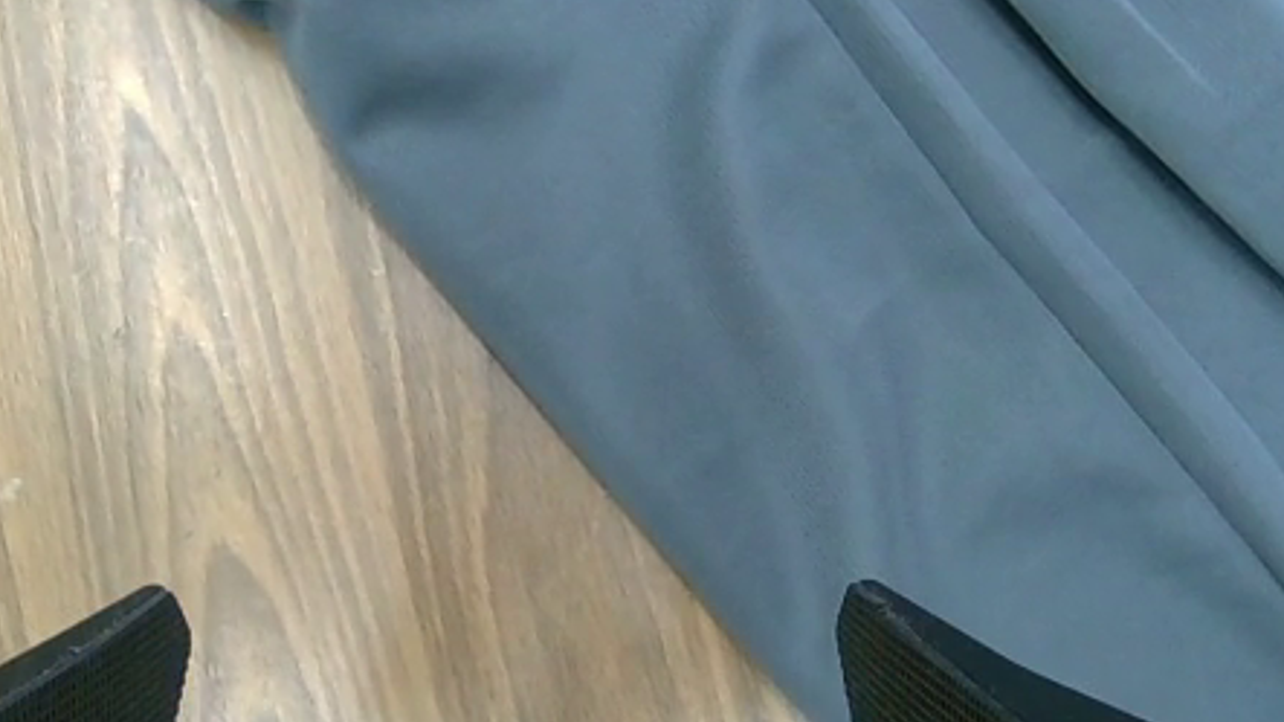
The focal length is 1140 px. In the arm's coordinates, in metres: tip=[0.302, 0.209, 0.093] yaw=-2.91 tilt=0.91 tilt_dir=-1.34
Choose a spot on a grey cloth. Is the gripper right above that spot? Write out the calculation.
Grey cloth: at (937, 158)
Spot straight below the gripper: (520, 573)
Offset right in the image ≈ 0.084 m
Offset up in the image ≈ 0.082 m
Image right, in the arm's axes = (cos(yaw), sin(yaw)) = (cos(-2.91), sin(-2.91)) = (-0.973, -0.230)
Image up, in the arm's axes = (-sin(yaw), cos(yaw)) = (0.230, -0.973)
Move = offset right · image right + offset up · image up = 0.084 · (-0.973, -0.230) + 0.082 · (0.230, -0.973) = (-0.063, -0.099) m
New position = tip + move = (0.302, 0.209) + (-0.063, -0.099) = (0.239, 0.110) m
Distance to move = √((-0.063)² + (-0.099)²) = 0.117 m
Lined up (within 0.02 m)? 0.117 ≥ 0.02, so no
